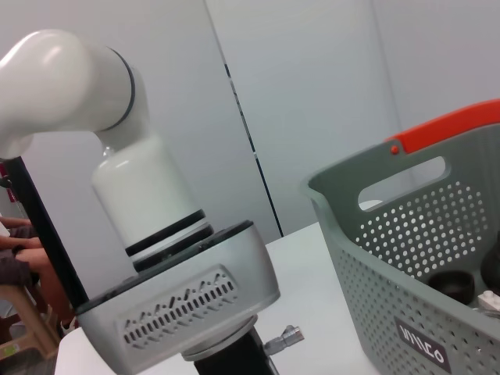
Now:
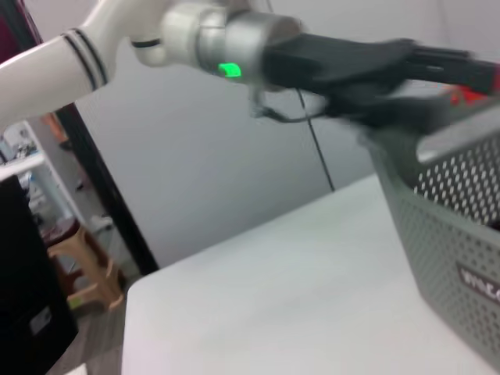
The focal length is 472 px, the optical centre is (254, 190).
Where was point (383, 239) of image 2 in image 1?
[328, 288]
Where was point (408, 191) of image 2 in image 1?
[348, 241]
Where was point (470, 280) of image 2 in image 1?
[409, 337]
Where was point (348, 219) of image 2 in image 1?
[294, 267]
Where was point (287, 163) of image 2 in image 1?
[235, 208]
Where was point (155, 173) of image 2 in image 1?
[97, 216]
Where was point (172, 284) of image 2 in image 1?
hidden
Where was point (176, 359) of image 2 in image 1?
out of view
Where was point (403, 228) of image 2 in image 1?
[344, 279]
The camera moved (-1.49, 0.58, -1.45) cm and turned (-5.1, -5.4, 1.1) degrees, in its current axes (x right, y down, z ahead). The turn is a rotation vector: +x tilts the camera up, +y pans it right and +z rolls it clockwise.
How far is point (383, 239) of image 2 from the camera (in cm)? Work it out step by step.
In image 1: (328, 288)
Lens distortion: small
Corrected for the turn = (328, 288) rotated by (5.1, 5.4, -1.1) degrees = (375, 244)
Parallax in x = 375 - 383 = -8 px, too small to triangulate
Estimated depth ≈ 64.3 cm
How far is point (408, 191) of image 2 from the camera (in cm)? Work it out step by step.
In image 1: (348, 241)
Lens distortion: small
Corrected for the turn = (348, 241) rotated by (5.1, 5.4, -1.1) degrees = (395, 197)
Parallax in x = 395 - 408 = -13 px
Pixels from centre = 395 - 254 = 141 px
Depth = (focal length · move right - pixels from centre · move ahead) / parallax = (472 · (-1.49) - 141 · (-1.45)) / (-13) = (-703.28 - (-204.45)) / (-13) = -498.83 / (-13) = 38.4 cm
